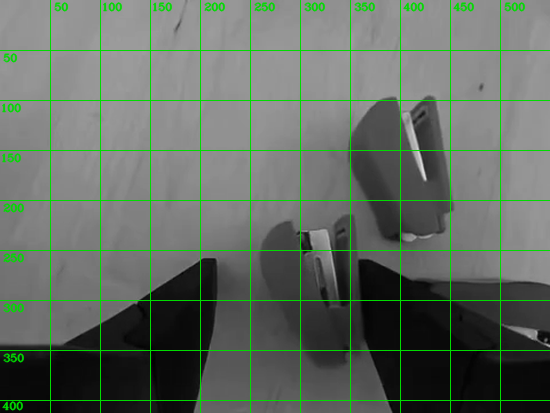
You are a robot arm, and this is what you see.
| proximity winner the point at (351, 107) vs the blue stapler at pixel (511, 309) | blue stapler at pixel (511, 309) |
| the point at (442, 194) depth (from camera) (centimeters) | 10 |
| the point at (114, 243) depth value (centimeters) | 11 |
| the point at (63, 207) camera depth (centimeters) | 11 |
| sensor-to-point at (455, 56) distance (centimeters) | 13 |
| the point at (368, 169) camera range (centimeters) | 11 |
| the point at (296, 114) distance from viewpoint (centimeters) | 12 |
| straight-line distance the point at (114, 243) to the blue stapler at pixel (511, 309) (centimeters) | 11 |
